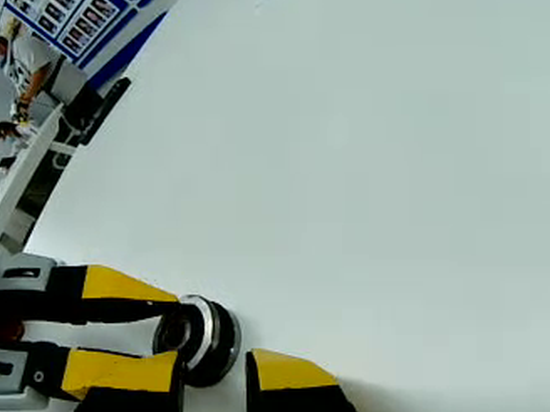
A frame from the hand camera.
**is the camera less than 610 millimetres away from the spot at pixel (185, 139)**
Yep

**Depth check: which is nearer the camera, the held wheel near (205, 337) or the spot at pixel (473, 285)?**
spot at pixel (473, 285)

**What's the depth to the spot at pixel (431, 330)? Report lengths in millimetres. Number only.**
108

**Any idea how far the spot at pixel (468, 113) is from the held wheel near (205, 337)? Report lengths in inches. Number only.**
5.9

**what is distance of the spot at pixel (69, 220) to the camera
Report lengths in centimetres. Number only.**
40.3

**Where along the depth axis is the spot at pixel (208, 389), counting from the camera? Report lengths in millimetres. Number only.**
147

